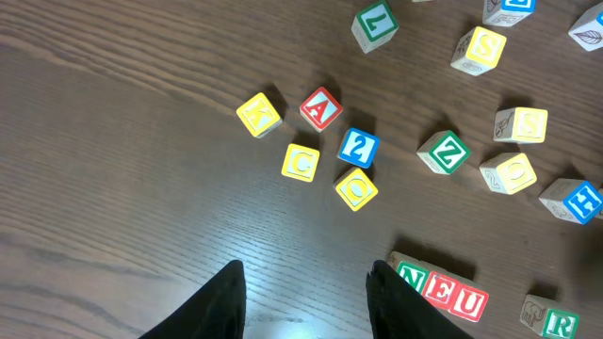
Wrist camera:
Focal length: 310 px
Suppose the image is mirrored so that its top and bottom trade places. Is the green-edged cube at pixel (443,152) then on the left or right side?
right

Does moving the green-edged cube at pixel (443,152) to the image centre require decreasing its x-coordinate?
yes

